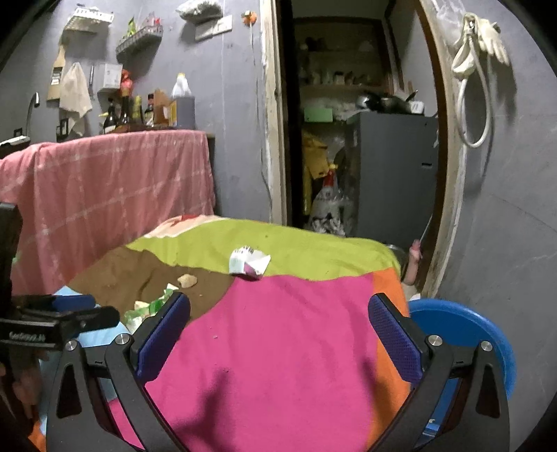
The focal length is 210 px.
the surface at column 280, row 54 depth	61.6 centimeters
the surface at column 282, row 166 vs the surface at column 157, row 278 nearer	the surface at column 157, row 278
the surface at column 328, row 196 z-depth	157.2 centimeters
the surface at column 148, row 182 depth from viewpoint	44.3 centimeters
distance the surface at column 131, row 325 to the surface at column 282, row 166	71.6 centimeters
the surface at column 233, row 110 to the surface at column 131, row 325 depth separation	53.1 centimeters
